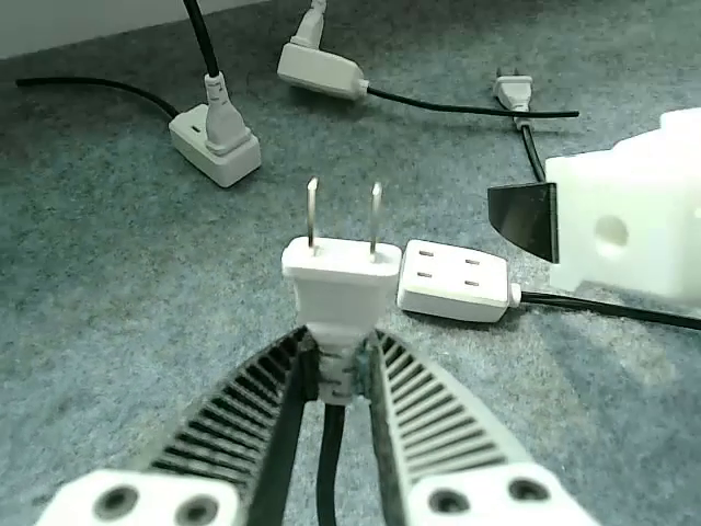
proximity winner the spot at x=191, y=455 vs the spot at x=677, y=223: spot at x=191, y=455
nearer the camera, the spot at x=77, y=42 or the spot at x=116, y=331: spot at x=116, y=331
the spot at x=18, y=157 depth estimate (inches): 11.4
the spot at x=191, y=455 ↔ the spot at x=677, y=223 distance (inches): 4.3
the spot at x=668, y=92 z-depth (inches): 13.4
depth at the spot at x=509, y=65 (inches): 13.9
